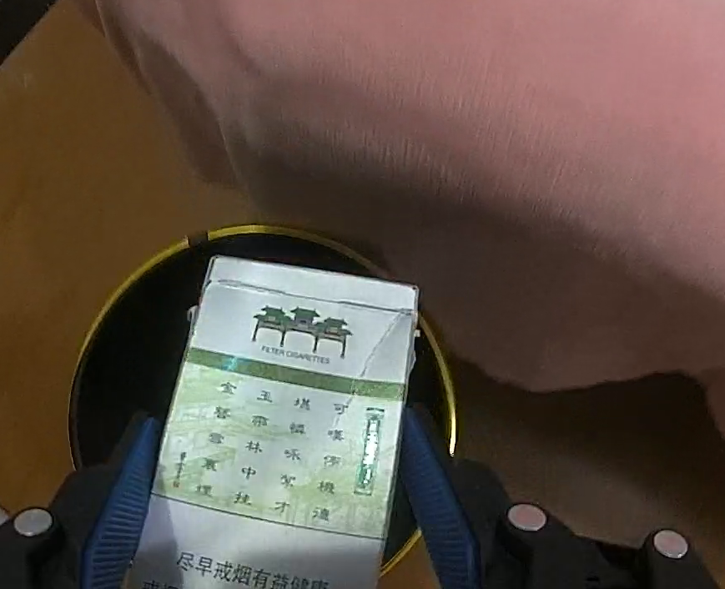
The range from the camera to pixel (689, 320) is 0.20 m.
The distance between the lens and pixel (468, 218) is 0.22 m.
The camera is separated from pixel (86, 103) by 0.66 m.
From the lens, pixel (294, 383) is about 0.13 m away.
